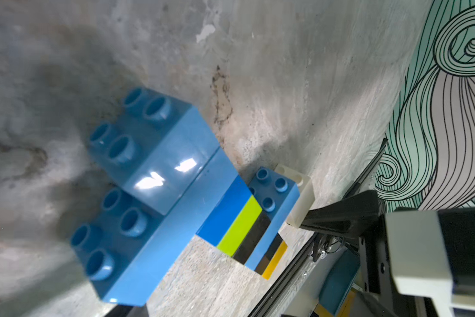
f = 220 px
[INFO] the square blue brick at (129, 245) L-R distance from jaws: Left: 4.1cm
